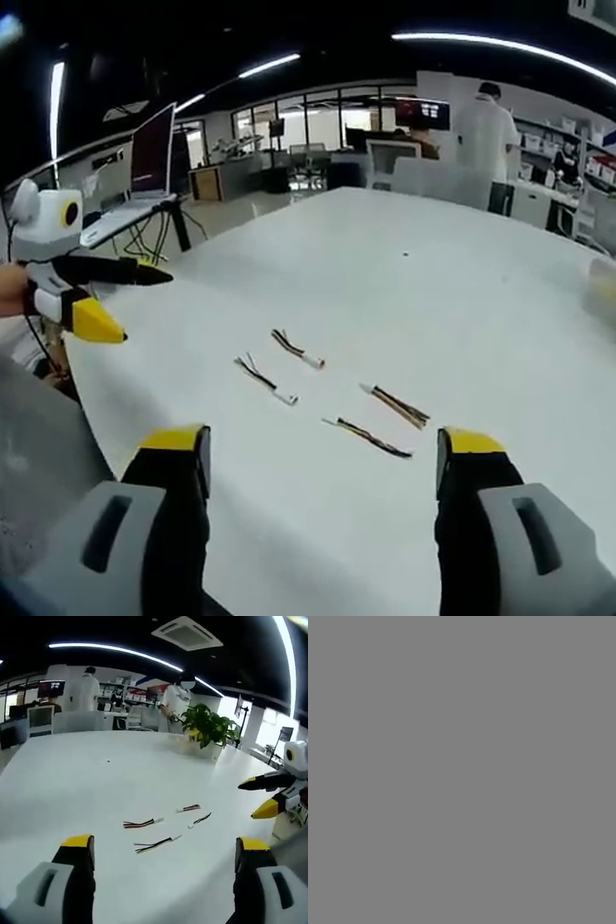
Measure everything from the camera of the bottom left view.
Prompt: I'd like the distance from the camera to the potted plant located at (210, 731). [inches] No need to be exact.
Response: 28in.

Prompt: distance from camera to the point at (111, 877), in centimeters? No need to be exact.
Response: 15cm.

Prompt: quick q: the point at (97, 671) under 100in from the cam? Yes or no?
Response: No.

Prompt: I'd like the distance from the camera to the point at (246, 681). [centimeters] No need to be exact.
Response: 315cm.

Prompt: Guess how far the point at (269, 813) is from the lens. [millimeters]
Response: 152mm.

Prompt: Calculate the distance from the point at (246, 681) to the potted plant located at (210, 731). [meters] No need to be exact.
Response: 4.75m.

